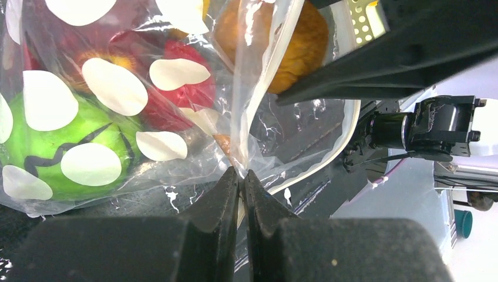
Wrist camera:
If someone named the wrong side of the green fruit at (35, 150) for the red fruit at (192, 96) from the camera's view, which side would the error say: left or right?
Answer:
Left
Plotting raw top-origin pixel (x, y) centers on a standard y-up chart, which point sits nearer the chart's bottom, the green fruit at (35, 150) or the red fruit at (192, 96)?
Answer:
The red fruit
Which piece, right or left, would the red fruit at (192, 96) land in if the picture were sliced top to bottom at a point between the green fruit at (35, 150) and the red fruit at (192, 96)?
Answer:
Right
